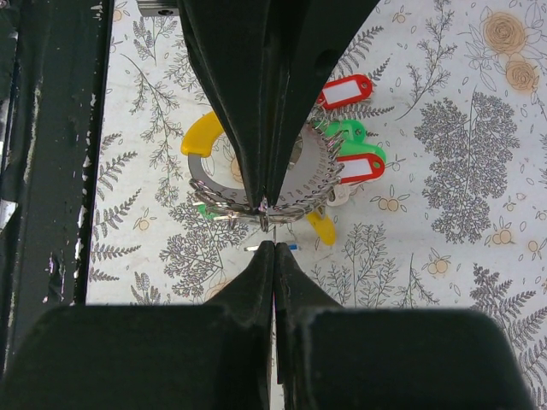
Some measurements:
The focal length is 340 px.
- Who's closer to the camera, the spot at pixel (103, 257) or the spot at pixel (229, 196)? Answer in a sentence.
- In this photo, of the spot at pixel (103, 257) and the spot at pixel (229, 196), the one closer to the camera is the spot at pixel (229, 196).
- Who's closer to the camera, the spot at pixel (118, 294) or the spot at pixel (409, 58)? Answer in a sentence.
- In this photo, of the spot at pixel (118, 294) and the spot at pixel (409, 58), the one closer to the camera is the spot at pixel (118, 294).
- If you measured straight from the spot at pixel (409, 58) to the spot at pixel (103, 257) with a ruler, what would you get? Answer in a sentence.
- The actual distance between the spot at pixel (409, 58) and the spot at pixel (103, 257) is close to 29.2 cm.
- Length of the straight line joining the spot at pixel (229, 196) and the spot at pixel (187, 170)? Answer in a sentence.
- distance from the spot at pixel (229, 196) to the spot at pixel (187, 170) is roughly 9.9 cm
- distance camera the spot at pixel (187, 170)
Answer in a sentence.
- The spot at pixel (187, 170) has a depth from the camera of 25.7 cm.
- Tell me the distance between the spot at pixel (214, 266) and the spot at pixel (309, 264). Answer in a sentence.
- As the crow flies, the spot at pixel (214, 266) to the spot at pixel (309, 264) is 7.1 cm.
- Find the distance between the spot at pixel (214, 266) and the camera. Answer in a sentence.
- The camera sees the spot at pixel (214, 266) at a depth of 24.9 cm.
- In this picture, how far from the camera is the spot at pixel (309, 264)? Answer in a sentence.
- In camera coordinates, the spot at pixel (309, 264) has a depth of 25.4 cm.
